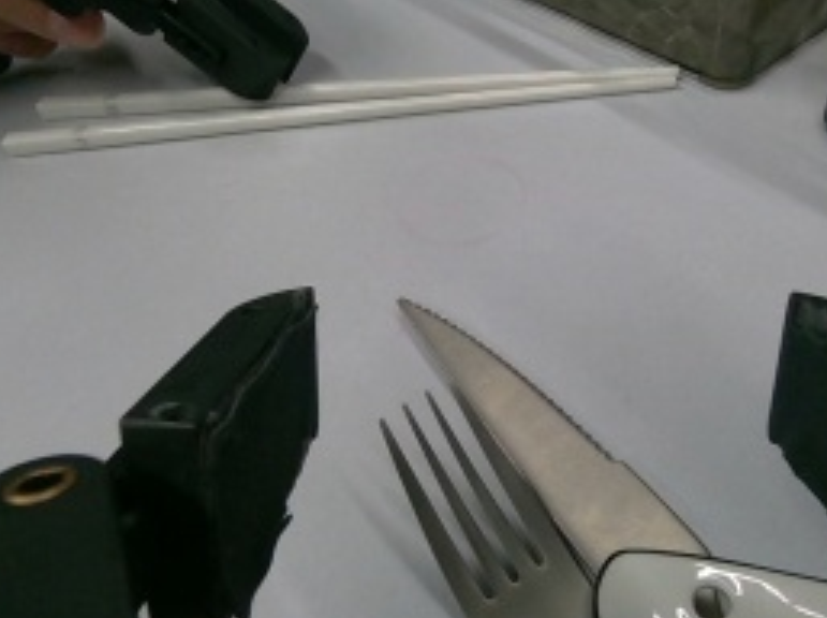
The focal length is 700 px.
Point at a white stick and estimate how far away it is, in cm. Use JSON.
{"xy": [94, 136], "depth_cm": 25.9}
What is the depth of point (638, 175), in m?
0.21
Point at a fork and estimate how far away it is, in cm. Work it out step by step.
Location: (519, 590)
Endpoints: (441, 568), (547, 515)
Span in pixels = √((547 − 441)² + (568 − 515)²) = 119 px
True span ≈ 2.4 cm
Depth = focal length × true span ÷ span in pixels = 700 × 2.4 ÷ 119 = 14.1 cm
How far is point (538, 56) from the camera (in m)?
0.26
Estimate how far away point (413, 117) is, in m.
0.25
